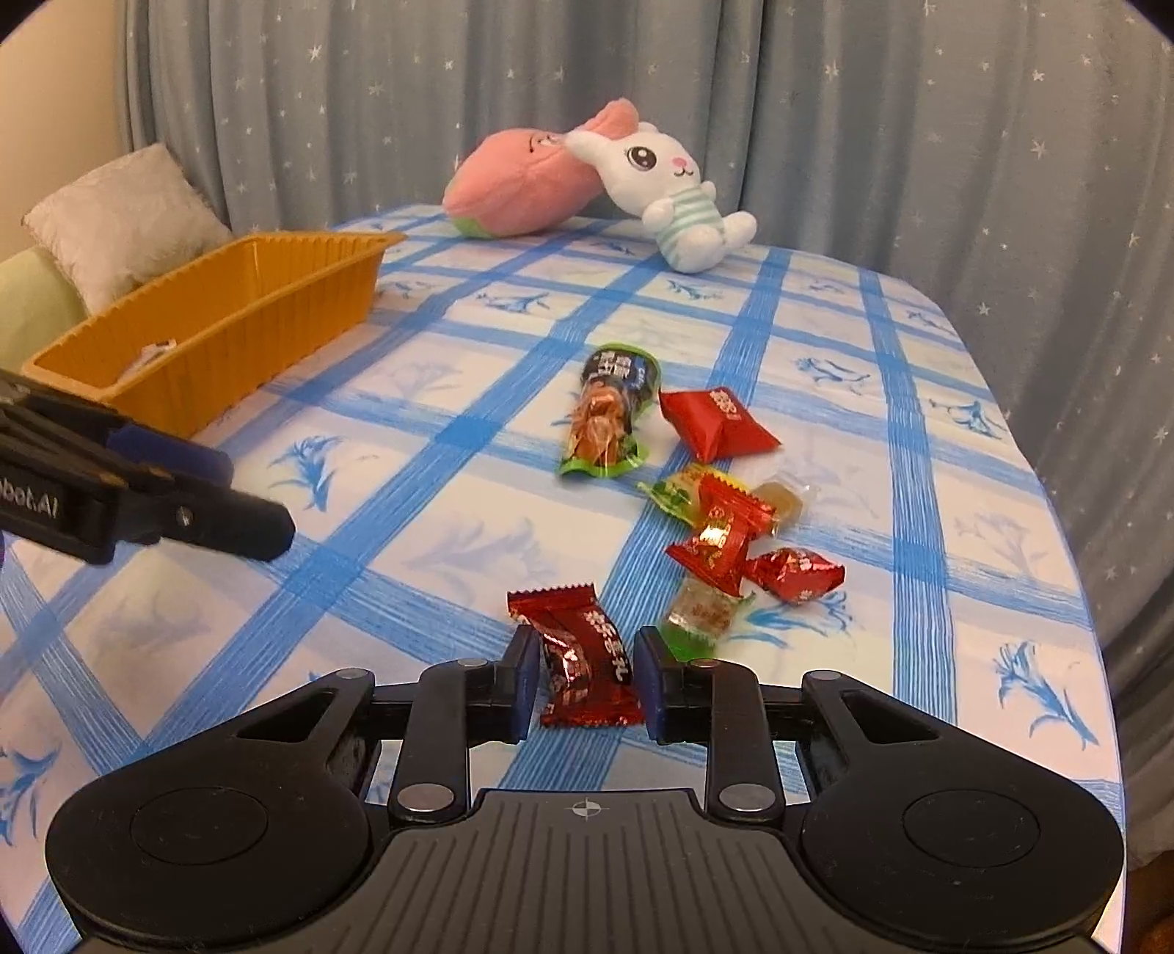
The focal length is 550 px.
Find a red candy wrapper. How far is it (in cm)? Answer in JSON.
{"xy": [588, 667], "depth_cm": 14.4}
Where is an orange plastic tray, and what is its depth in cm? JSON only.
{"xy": [258, 303], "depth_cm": 26.7}
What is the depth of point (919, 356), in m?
0.397
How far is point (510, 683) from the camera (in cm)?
9.4
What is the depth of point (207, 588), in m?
0.194
